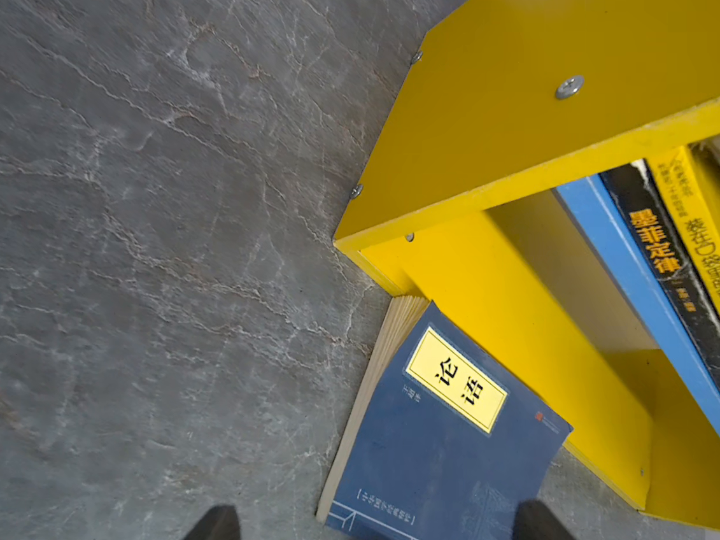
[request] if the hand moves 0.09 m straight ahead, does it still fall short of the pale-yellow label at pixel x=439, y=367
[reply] yep
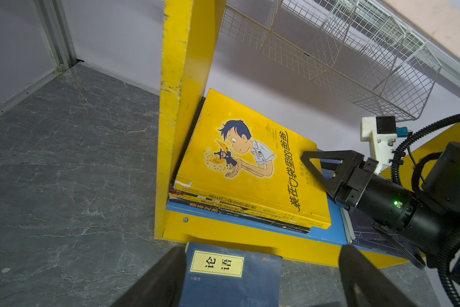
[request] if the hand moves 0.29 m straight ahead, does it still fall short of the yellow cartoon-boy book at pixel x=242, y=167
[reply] nope
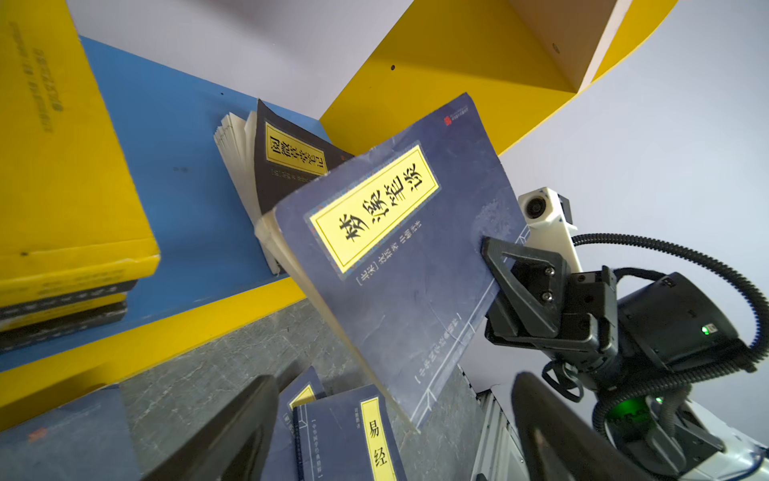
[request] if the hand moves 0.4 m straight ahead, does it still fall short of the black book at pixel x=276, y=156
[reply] nope
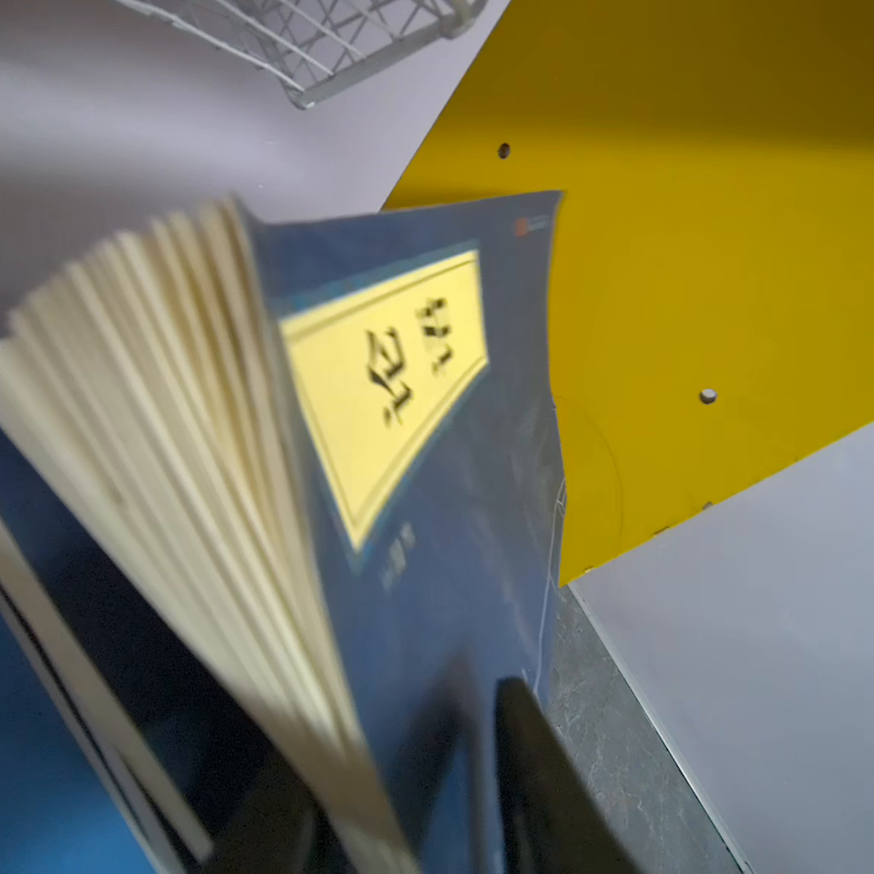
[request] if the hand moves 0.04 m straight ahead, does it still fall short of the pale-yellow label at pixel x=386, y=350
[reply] nope
